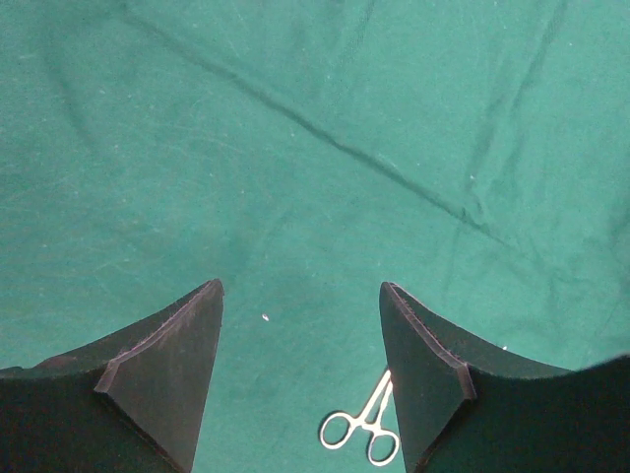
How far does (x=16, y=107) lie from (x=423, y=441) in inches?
10.89

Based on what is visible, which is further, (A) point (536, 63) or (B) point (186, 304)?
(A) point (536, 63)

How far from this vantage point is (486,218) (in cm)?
30.5

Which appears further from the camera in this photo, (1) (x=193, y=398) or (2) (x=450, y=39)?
(2) (x=450, y=39)

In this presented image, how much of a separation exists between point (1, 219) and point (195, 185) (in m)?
0.11

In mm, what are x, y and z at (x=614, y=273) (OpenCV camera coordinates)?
(264, 28, 339)

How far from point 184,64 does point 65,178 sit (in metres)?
0.10

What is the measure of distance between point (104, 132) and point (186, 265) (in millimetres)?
97

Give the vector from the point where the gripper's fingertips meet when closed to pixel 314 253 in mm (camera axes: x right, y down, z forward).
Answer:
(4, -10, 125)

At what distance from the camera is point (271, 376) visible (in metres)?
0.27

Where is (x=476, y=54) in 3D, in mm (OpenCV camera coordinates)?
(122, -144, 295)

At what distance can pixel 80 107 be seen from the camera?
0.23 m

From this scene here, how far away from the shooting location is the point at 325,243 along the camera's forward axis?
276mm

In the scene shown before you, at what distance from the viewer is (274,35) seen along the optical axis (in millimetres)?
259

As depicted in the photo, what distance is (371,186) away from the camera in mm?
281

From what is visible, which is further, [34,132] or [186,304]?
[34,132]

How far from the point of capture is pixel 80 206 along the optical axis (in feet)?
0.78

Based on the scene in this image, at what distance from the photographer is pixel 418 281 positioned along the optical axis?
295 millimetres

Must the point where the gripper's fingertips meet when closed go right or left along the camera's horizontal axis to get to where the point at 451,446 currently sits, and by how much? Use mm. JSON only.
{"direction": "right", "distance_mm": 32}

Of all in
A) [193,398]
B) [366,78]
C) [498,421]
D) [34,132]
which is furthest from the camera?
[366,78]

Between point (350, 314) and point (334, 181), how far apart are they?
0.10 m

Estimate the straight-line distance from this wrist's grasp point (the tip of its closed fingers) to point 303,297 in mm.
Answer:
127

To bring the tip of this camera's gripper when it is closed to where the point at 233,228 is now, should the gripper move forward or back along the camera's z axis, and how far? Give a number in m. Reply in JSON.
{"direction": "forward", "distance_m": 0.111}

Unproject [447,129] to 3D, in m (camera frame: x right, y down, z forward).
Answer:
(0.098, -0.085, 0.293)

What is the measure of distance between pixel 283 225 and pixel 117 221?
0.350ft

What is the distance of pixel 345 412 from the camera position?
0.29 meters

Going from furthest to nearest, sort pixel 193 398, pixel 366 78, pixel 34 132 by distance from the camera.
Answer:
pixel 366 78 > pixel 34 132 > pixel 193 398
